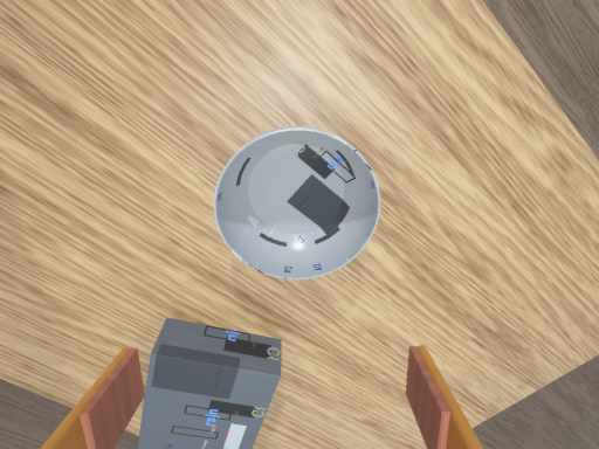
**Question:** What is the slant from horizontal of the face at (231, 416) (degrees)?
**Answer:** ~0°

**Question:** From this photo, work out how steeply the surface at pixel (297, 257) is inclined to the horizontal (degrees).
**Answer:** ~64°

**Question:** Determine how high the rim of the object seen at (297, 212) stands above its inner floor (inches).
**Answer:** ~1.7 inches

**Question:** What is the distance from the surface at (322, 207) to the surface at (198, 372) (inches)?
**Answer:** ~8.1 inches

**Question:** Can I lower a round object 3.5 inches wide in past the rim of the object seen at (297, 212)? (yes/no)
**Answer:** Yes

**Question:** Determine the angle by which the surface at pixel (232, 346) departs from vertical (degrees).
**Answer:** ~0°

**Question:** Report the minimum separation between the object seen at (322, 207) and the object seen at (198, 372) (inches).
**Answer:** ~4.6 inches

